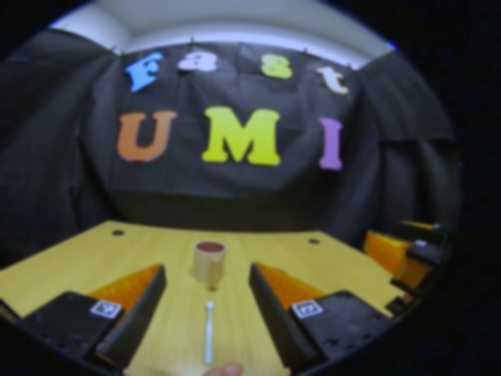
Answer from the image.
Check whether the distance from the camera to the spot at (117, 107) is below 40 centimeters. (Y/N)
N
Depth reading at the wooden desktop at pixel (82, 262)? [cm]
approximately 24.5 centimeters
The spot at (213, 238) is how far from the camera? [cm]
approximately 61.6 centimeters
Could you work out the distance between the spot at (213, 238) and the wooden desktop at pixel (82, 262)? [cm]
approximately 46.1 centimeters
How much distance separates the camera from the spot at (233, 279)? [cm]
approximately 36.9 centimeters
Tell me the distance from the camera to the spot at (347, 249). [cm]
approximately 59.7 centimeters
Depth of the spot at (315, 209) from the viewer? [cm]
approximately 78.7 centimeters
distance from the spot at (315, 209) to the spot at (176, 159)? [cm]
approximately 67.2 centimeters
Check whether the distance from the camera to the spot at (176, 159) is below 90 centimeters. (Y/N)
Y
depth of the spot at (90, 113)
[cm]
approximately 51.9 centimeters
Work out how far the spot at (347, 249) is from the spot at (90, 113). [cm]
approximately 138.7 centimeters
